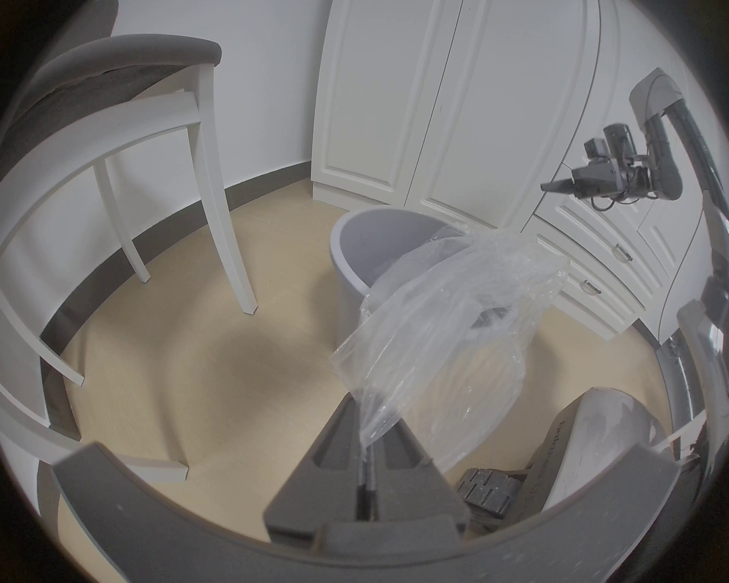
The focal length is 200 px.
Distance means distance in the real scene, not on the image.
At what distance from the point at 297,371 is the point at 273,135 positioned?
891 millimetres

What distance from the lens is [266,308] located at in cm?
40.4

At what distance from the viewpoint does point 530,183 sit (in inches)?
16.63

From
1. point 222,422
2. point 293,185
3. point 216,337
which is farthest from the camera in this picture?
point 293,185

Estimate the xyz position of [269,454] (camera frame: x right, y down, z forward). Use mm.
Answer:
(-144, 246, 227)

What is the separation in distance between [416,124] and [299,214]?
0.507 m

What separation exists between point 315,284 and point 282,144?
727mm

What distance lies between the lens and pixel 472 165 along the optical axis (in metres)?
0.474

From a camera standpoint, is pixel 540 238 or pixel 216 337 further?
pixel 540 238

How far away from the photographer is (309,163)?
93.7 centimetres

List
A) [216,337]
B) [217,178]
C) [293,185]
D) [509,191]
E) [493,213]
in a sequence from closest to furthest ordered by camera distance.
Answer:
1. [217,178]
2. [216,337]
3. [509,191]
4. [493,213]
5. [293,185]

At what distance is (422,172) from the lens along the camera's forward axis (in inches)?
21.78

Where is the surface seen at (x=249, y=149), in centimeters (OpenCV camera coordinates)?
(-43.8, -54.7, 58.5)

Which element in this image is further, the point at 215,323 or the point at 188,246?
the point at 188,246

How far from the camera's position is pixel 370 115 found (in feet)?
1.611

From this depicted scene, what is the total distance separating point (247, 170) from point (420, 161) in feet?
2.129

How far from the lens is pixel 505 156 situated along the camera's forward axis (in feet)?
1.359

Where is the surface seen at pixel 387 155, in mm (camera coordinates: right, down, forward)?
(76, -448, 560)

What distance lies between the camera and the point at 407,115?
454 millimetres

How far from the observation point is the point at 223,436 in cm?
22.7

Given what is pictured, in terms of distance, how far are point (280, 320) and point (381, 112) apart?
658mm

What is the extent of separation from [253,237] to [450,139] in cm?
66.9

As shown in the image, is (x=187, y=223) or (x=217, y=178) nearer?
(x=217, y=178)
